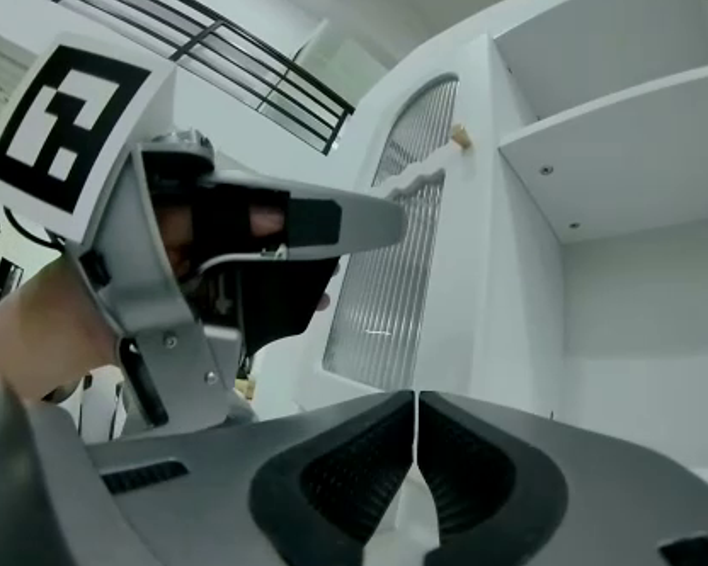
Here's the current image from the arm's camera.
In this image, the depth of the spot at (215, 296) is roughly 11.9 centimeters.
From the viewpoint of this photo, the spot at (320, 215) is 10.6 centimeters away.
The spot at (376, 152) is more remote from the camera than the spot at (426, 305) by 24.3 centimeters.
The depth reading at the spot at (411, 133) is 37.8 centimeters.
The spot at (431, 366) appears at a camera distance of 18.9 centimeters.
